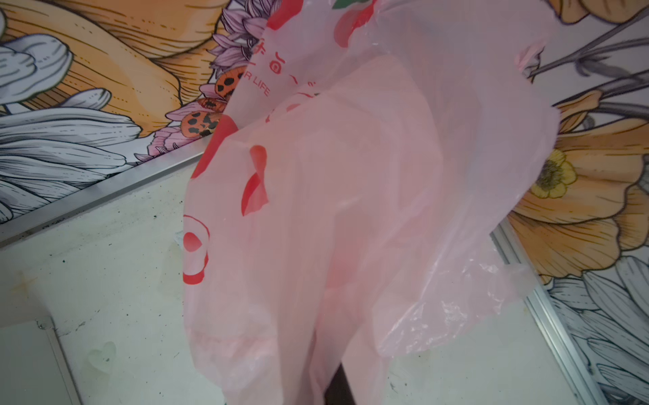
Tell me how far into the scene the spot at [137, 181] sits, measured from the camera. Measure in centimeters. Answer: 31.8 centimeters, roughly.
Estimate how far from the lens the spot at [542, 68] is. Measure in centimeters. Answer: 23.6 centimeters or so.
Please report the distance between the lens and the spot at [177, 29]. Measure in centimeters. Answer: I'd say 20.1 centimeters.
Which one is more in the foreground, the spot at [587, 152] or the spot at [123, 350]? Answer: Should be the spot at [587, 152].
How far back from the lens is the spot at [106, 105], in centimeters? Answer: The spot at [106, 105] sits about 23.1 centimeters away.
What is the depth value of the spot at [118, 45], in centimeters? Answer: 19.2 centimeters from the camera.
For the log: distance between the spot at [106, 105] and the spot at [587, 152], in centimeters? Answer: Looks like 49.5 centimeters.
